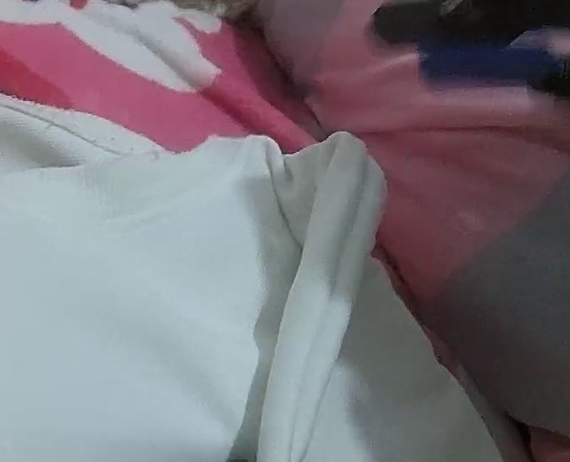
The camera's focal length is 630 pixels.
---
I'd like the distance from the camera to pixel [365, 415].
It's about 190 millimetres away.
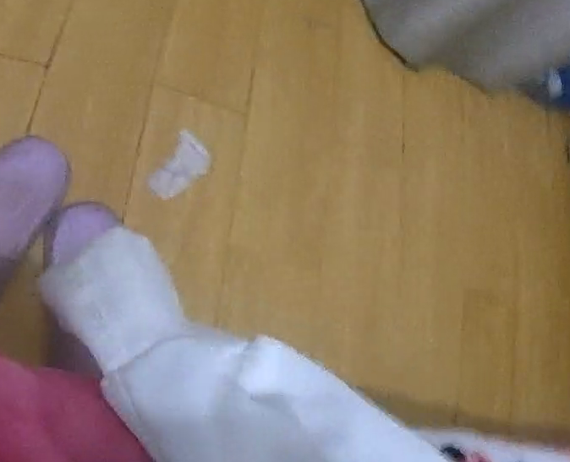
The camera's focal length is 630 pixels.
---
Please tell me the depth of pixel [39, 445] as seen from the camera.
Somewhere near 157 millimetres.
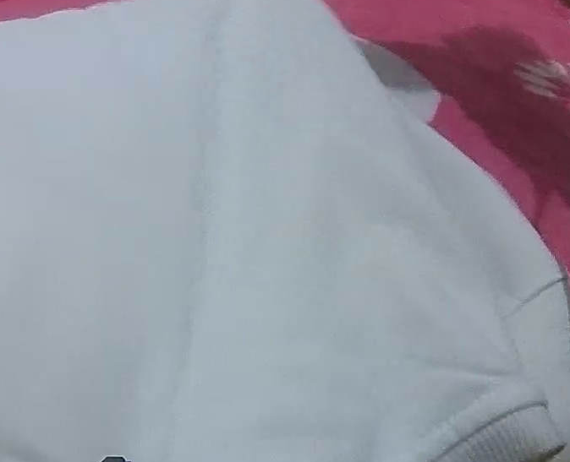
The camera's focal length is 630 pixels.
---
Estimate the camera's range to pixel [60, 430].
Pixel [60, 430] sits about 148 millimetres away.
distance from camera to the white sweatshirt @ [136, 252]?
The camera is 179 millimetres from the white sweatshirt @ [136, 252].
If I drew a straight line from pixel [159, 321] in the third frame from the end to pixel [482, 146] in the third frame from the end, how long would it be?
I'd say 171 millimetres.
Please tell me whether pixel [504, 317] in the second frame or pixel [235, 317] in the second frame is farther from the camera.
Farther: pixel [504, 317] in the second frame
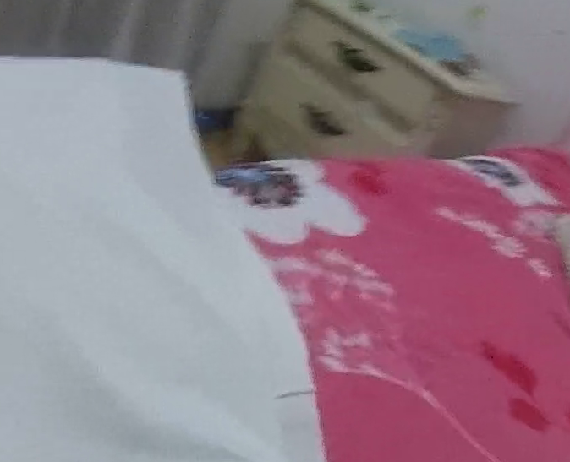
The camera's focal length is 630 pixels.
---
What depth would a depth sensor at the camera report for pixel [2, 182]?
It's about 249 millimetres away.
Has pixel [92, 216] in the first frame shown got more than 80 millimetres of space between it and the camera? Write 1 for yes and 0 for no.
1
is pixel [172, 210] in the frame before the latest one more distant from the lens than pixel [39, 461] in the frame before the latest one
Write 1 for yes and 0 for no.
1
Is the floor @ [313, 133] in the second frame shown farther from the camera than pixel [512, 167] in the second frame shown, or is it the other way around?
Pixel [512, 167] in the second frame shown is farther.
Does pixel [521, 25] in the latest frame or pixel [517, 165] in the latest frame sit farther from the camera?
Pixel [521, 25] in the latest frame is the farther one.
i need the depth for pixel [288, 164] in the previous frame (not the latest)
197 millimetres, roughly.
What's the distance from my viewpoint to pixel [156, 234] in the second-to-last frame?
182 millimetres, roughly.
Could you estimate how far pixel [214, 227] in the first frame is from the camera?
Close to 196 millimetres.
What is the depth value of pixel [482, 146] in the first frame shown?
It's about 267 millimetres away.
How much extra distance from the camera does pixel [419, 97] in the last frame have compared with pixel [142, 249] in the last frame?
By about 1108 millimetres.
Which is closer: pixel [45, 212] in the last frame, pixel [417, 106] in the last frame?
Pixel [45, 212] in the last frame, by the look of it.
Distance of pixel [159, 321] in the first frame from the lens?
The depth is 159 millimetres.
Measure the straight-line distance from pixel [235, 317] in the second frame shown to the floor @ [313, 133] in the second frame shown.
The distance is about 265 millimetres.
